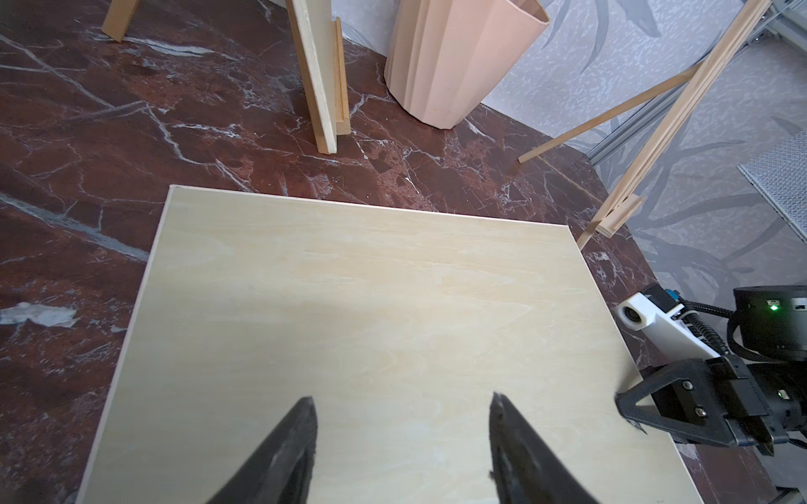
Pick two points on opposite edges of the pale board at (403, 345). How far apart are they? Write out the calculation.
Real size ≈ 47.6 cm
Edges: (124, 345), (624, 345)
Apparent size = 624 − 124 = 500 px
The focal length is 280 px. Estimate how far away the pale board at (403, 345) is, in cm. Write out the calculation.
Distance = focal length × real size ÷ apparent size = 280 × 47.6 ÷ 500 = 26.7 cm
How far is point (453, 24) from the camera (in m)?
0.34
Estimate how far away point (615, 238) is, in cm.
61.3
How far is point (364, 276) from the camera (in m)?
0.28
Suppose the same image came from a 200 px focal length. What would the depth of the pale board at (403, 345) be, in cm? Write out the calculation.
Distance = focal length × real size ÷ apparent size = 200 × 47.6 ÷ 500 = 19.0 cm
